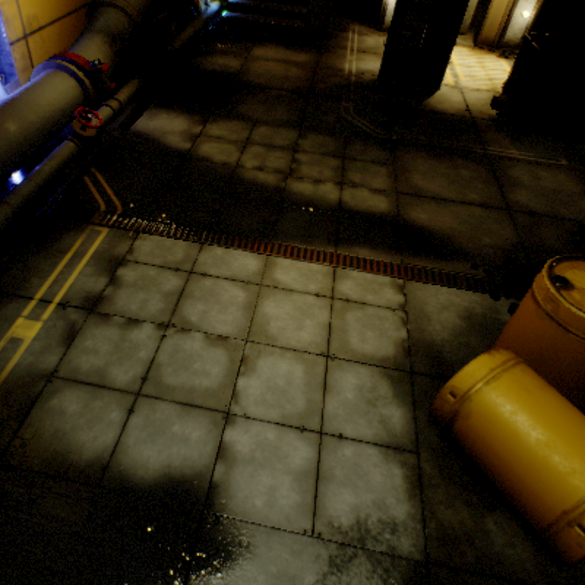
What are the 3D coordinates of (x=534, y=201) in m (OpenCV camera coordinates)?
(3.34, -1.31, 6.73)

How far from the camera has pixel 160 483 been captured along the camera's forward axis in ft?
11.0

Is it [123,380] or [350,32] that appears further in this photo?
[350,32]

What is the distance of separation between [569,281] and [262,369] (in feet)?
8.16

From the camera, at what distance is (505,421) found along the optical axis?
3310 mm

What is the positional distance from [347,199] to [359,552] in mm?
4158

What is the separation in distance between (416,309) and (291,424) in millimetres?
1889

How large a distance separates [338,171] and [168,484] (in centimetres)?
479

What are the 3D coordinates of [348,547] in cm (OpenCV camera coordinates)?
(35, 166, 328)

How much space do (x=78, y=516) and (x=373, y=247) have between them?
393cm

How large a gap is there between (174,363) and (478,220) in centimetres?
435

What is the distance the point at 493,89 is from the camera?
9754mm

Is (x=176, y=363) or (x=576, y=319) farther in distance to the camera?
(x=176, y=363)

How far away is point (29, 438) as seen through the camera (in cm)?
344

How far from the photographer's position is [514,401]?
3.34 meters

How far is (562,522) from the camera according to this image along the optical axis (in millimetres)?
3058

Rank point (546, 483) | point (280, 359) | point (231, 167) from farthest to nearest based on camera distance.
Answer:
point (231, 167)
point (280, 359)
point (546, 483)

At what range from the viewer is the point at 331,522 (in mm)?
3369

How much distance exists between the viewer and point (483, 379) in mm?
3449

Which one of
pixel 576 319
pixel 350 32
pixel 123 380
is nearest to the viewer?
pixel 576 319

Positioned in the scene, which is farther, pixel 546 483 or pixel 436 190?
pixel 436 190

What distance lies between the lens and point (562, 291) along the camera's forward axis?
3.56m

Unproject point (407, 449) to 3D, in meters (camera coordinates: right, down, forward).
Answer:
(0.87, 1.20, 3.83)
